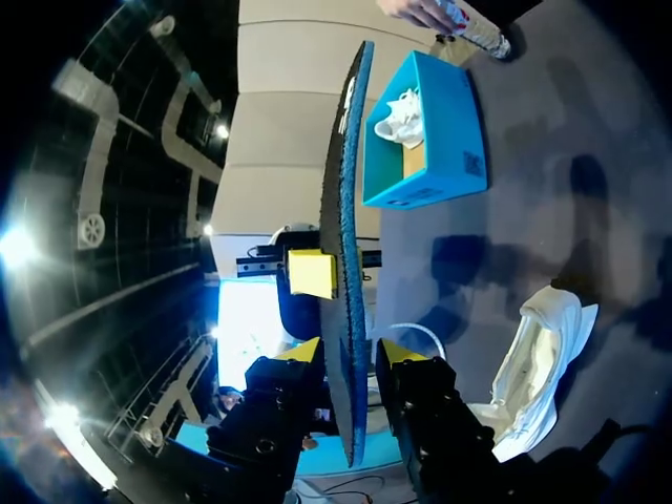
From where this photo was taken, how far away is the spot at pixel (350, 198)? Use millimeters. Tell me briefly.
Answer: Relative to the camera, the spot at pixel (350, 198) sits at a depth of 80 millimeters.
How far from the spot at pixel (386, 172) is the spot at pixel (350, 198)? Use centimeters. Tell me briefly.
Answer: Straight-line distance, the spot at pixel (350, 198) to the spot at pixel (386, 172): 64.6 centimeters.
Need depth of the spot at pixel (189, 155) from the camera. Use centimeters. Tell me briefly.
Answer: The depth of the spot at pixel (189, 155) is 345.3 centimeters.
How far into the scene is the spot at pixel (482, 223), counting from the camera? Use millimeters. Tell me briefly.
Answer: Along the camera's viewing axis, the spot at pixel (482, 223) is 358 millimeters out.
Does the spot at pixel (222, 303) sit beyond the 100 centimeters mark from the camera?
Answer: yes
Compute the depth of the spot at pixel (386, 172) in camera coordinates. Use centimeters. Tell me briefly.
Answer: From where the picture was taken, the spot at pixel (386, 172) is about 66.4 centimeters away.
